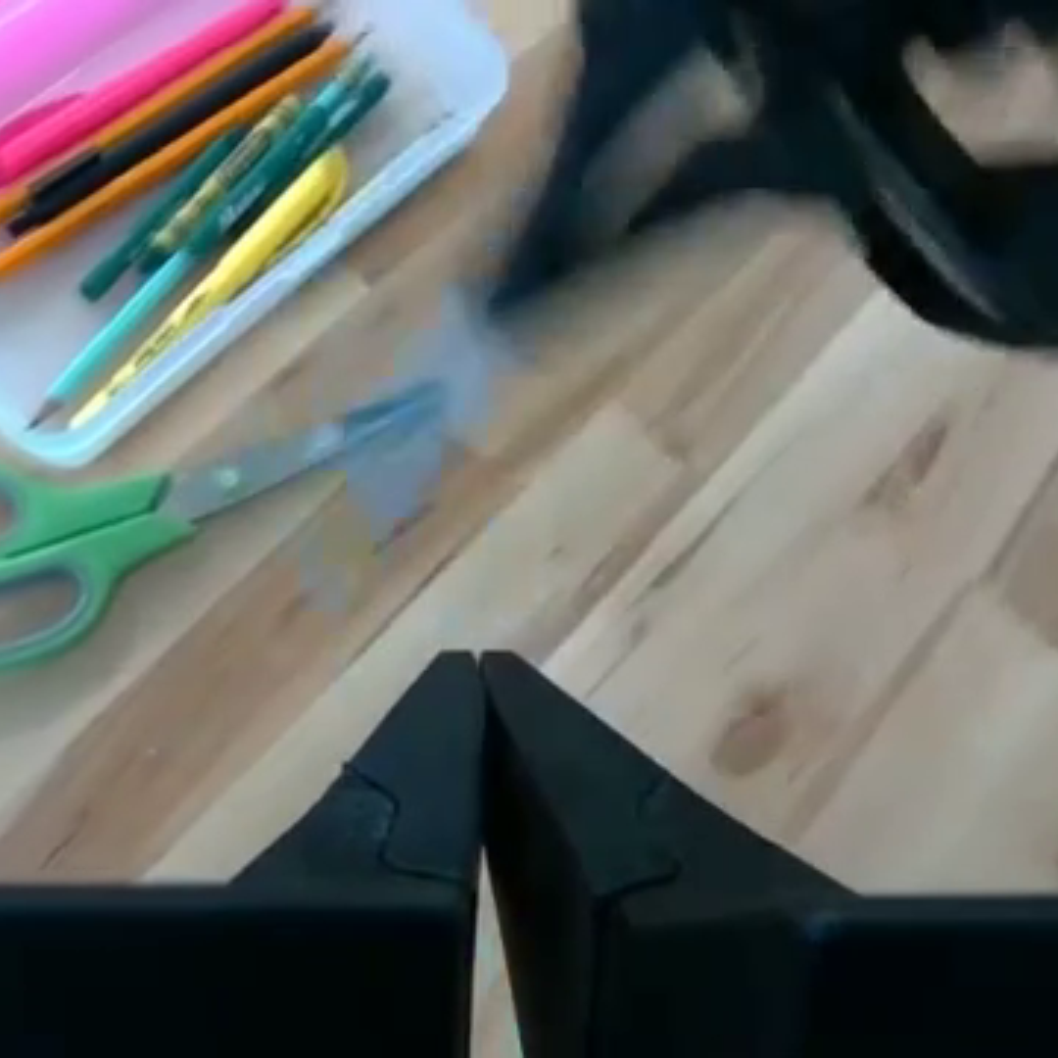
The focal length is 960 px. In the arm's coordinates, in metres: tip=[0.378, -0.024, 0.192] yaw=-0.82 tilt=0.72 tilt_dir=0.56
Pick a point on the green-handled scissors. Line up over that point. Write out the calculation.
Green-handled scissors: at (13, 559)
Spot straight below the gripper: (335, 818)
Error right in the picture ≈ -0.099 m
Error up in the picture ≈ 0.072 m
Picture right, in the arm's axes = (cos(yaw), sin(yaw)) = (cos(-0.82), sin(-0.82)) = (0.682, -0.731)
Picture up, in the arm's axes = (-sin(yaw), cos(yaw)) = (0.731, 0.682)
Move = error right · picture right + error up · picture up = -0.099 · (0.682, -0.731) + 0.072 · (0.731, 0.682) = (-0.015, 0.121) m
Goal = tip + move = (0.378, -0.024) + (-0.015, 0.121) = (0.363, 0.097) m
Distance to move = √((-0.015)² + 0.121²) = 0.122 m
Lined up before the move (within 0.02 m)? 0.122 ≥ 0.02, so no
